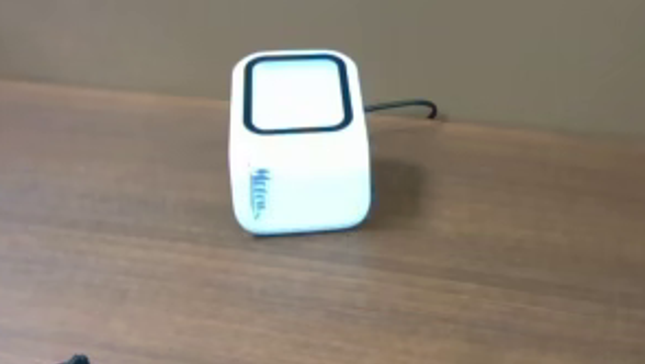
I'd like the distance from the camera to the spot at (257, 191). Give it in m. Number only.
0.469
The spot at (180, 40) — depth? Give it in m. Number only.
0.685
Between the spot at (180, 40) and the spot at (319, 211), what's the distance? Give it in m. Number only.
0.288
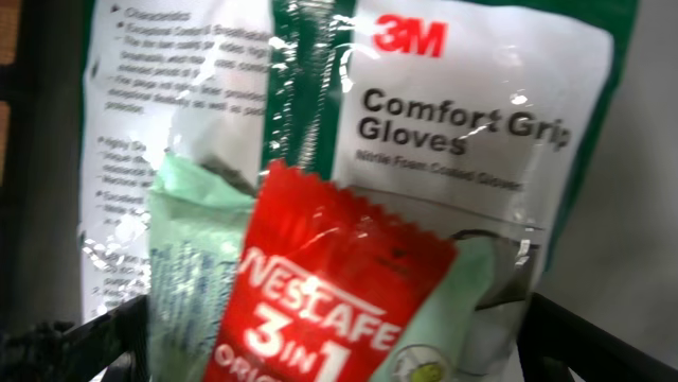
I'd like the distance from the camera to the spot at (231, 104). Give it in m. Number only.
0.085
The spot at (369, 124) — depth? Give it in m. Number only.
0.079
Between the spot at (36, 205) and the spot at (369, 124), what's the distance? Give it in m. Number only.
0.123
